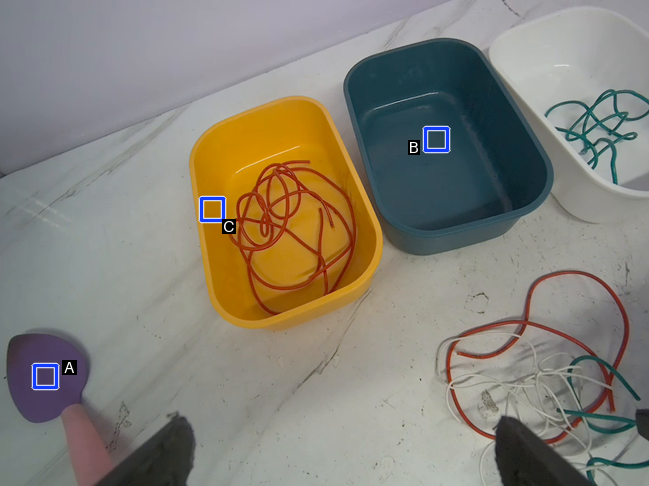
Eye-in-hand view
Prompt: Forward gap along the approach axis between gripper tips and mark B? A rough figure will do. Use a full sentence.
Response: To be level with mark B, the gripper must still advance 14 inches.

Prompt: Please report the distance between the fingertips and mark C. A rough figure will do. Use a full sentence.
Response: From the end effector fingertips to mark C it is 12 inches.

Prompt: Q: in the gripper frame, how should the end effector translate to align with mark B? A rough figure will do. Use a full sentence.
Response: Lining the jaws up with mark B requires a translation of 5 inches to the right and 2 inches up.

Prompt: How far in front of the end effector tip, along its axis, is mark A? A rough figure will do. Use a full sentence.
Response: The along-axis distance from the fingertips to mark A works out to 7 inches.

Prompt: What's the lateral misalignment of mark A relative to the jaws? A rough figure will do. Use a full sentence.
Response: The left/right displacement of mark A relative to the tool tip is 12 inches to the left.

